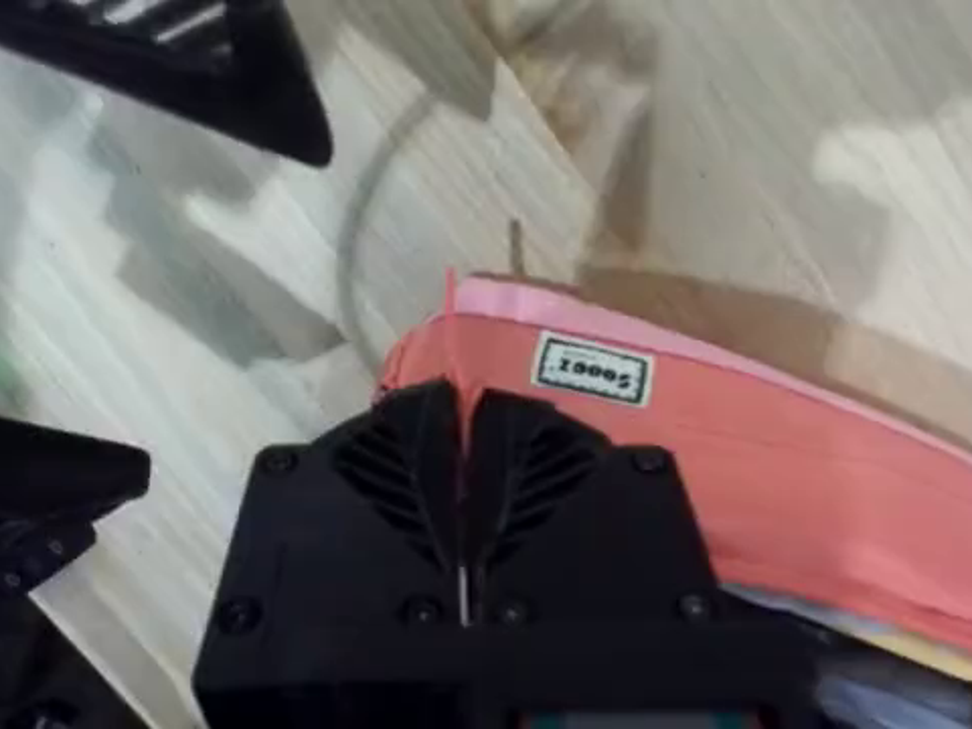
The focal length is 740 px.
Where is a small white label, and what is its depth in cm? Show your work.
Location: (590, 369)
Edge pixels: (538, 356), (647, 381)
Span in pixels = √((647 − 538)² + (381 − 356)²) = 112 px
Actual span ≈ 3.4 cm
Depth = focal length × actual span ÷ span in pixels = 740 × 3.4 ÷ 112 = 22.5 cm
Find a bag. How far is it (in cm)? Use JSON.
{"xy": [815, 476], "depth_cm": 20.8}
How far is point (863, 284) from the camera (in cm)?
24.0
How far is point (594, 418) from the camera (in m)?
0.227
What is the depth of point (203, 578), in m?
0.357
